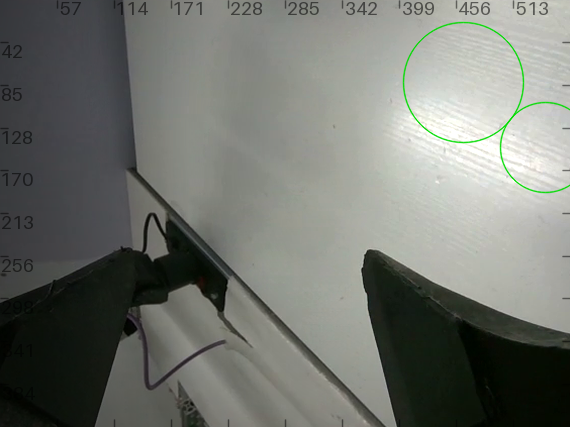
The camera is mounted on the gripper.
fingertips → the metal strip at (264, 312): 42.2 cm
